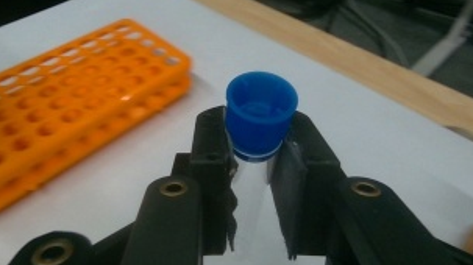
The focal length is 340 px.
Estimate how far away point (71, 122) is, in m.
0.304
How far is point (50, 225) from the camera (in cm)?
27.8
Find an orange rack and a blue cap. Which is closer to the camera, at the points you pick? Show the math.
Orange rack: pixel (2, 134), depth ≈ 28.4 cm
Blue cap: pixel (261, 97), depth ≈ 8.9 cm
Depths: 8.9 < 28.4
Closer to the camera: blue cap
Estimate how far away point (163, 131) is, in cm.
34.9
